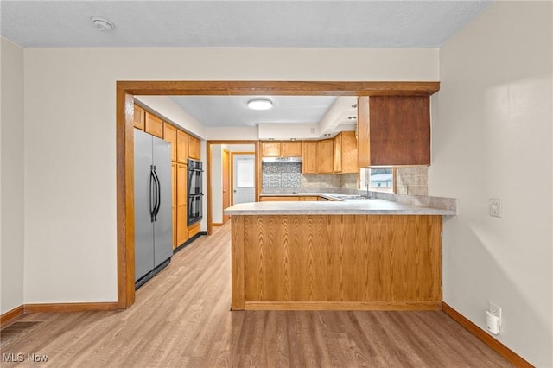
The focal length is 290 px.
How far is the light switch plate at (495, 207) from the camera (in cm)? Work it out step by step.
Opposite edges: (495, 197), (494, 217)
Real span ≈ 12.7 cm
Span in the image = √((495 - 494)² + (217 - 197)²) = 20 px
Distance = focal length × real span / span in the image = 290 × 12.7 / 20 = 184.2 cm
